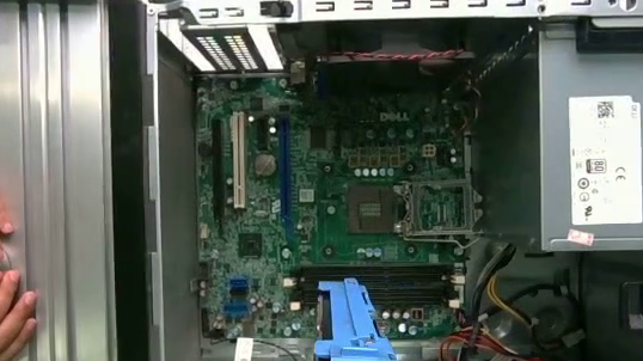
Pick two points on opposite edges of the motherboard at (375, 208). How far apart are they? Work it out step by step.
Physical size: about 24.6 cm
Edge pixels: (200, 207), (475, 209)
Size in pixels = sqrt((475 - 200)^2 + (209 - 207)^2) = 275 px
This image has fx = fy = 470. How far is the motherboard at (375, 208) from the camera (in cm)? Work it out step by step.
Distance from the camera = focal length * physical size / size in pixels = 470 * 24.6 / 275 = 42.0 cm
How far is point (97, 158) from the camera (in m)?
0.457
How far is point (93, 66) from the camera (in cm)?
45.5
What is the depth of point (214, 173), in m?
0.430
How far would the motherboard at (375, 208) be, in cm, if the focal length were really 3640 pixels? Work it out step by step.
Distance from the camera = focal length * physical size / size in pixels = 3640 * 24.6 / 275 = 325.6 cm
